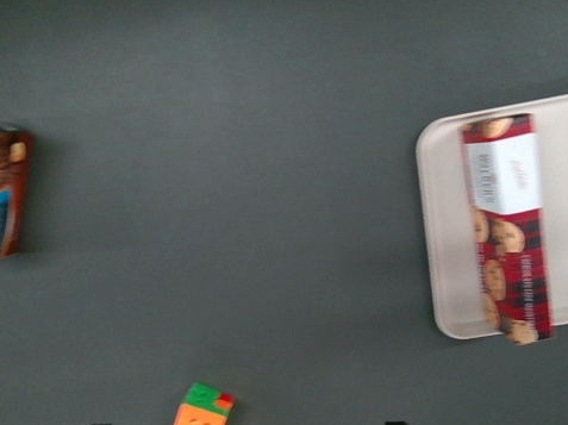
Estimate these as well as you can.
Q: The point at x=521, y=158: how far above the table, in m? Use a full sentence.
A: Relative to the table, the height of the point at x=521, y=158 is 0.101 metres.
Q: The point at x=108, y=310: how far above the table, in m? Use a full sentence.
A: Relative to the table, the height of the point at x=108, y=310 is 0.000 metres.
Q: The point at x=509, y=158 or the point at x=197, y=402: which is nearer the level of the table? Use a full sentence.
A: The one that's lower is the point at x=197, y=402.
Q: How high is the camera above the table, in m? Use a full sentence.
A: The lens's height over the table is 0.548 metres.
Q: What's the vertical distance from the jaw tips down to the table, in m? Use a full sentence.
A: To bring its tips level with the table, the hand must descend 0.406 metres.
